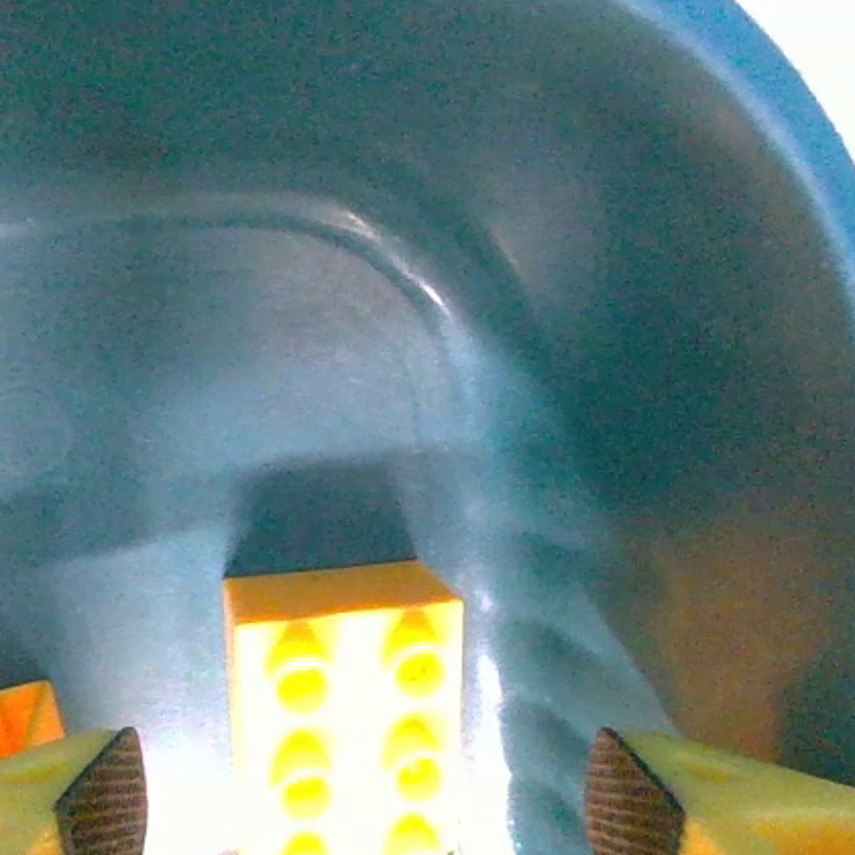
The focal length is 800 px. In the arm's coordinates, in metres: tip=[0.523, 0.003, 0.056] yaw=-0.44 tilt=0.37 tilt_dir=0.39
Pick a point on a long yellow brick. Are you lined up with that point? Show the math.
Long yellow brick: pixel (343, 691)
Where the gripper would land: (339, 714)
Error right in the image ≈ 0.001 m
Error up in the image ≈ 0.004 m
Image right, in the arm's axes = (cos(yaw), sin(yaw)) = (cos(-0.44), sin(-0.44)) = (0.905, -0.426)
Image up, in the arm's axes = (-sin(yaw), cos(yaw)) = (0.426, 0.905)
Move = error right × image right + error up × image up = 0.001 × (0.905, -0.426) + 0.004 × (0.426, 0.905) = (0.003, 0.003) m
Goal = tip + move = (0.523, 0.003) + (0.003, 0.003) = (0.526, 0.006) m
Length of the move = √(0.003² + 0.003²) = 0.004 m
Lined up (within 0.02 m)? 0.004 < 0.02, so yes
